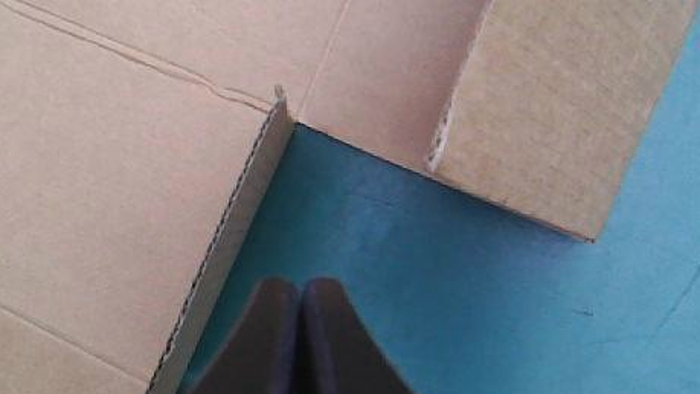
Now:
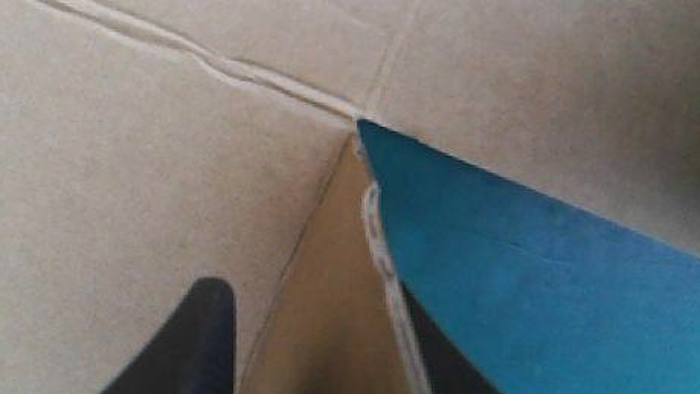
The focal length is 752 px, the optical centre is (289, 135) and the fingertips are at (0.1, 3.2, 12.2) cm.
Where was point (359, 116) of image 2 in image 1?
[295, 120]
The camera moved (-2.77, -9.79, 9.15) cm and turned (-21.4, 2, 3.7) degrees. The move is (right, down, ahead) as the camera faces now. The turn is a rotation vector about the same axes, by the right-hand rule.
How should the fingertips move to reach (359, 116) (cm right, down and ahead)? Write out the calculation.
In image 1: (295, 120)
Lens distortion: small
Corrected for the turn = (295, 120) rotated by (21.4, -2, -3.7) degrees = (257, -177)
Disparity in y = -177 - 116 = -293 px
Pixels from centre = -177 - 135 = -312 px
Depth = (focal length * move down - pixels from centre * move ahead) / disparity = (752 * (-9.79) - (-312) * 9.15) / (-293) = (-7362.08 - (-2854.8)) / (-293) = -4507.28 / (-293) = 15.4 cm
Right of the camera = (x - centre x) * depth / focal length = (359 - 289) * 15.4 / 752 = 1.4 cm
Down from the camera = (y - centre y) * depth / focal length = (116 - 135) * 15.4 / 752 = -0.4 cm
Offset = (right, down, depth) - fingertips = (1.4, -0.4, 15.4) - (0.1, 3.2, 12.2) = (1.3, -3.6, 3.2) cm
Would the fingertips close on that exact spot? no
